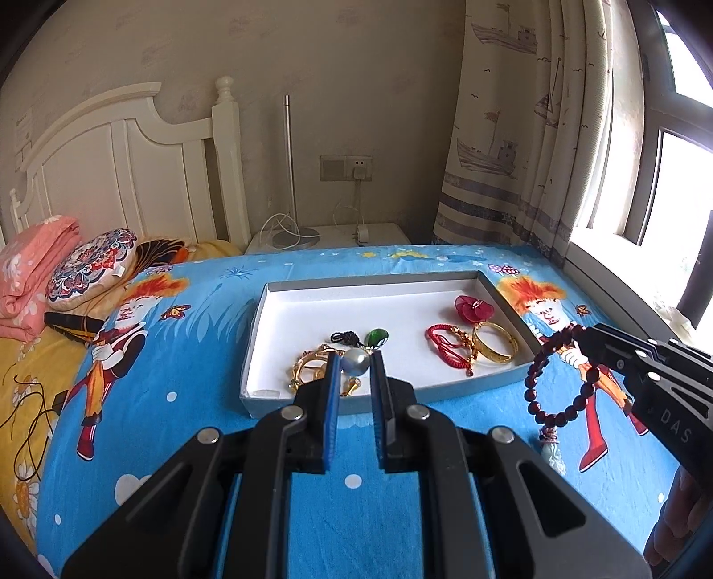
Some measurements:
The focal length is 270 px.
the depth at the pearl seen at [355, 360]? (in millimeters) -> In this image, the depth of the pearl seen at [355, 360] is roughly 121 mm.
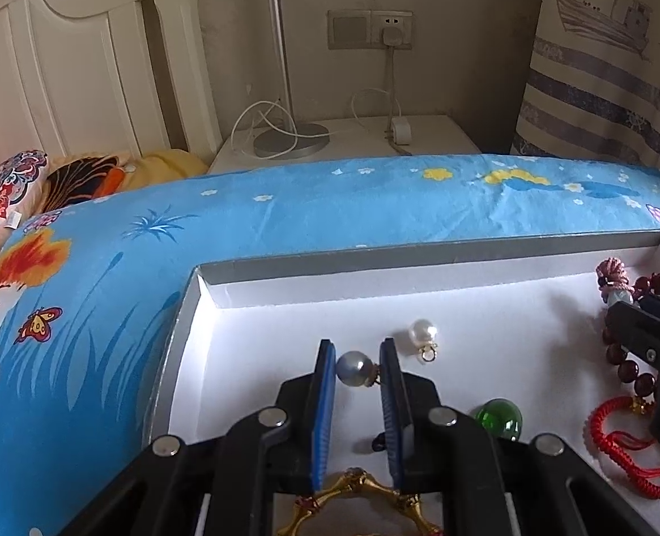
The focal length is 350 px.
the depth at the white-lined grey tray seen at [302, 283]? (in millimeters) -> In this image, the depth of the white-lined grey tray seen at [302, 283] is roughly 169 mm.
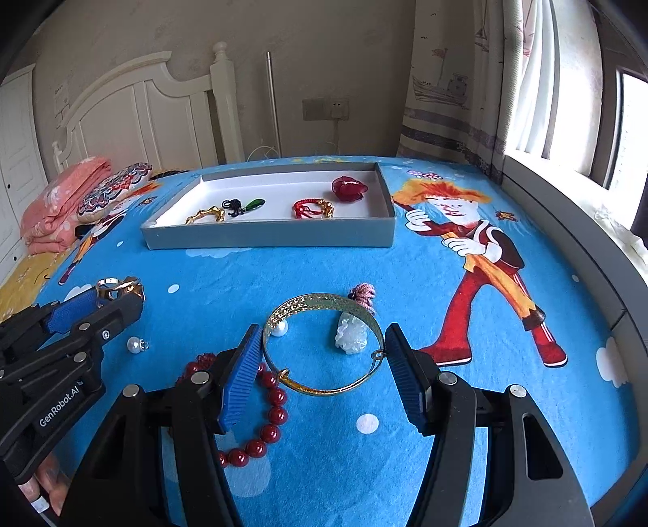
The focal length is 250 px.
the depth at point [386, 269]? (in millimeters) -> In this image, the depth of point [386, 269] is roughly 217 mm.
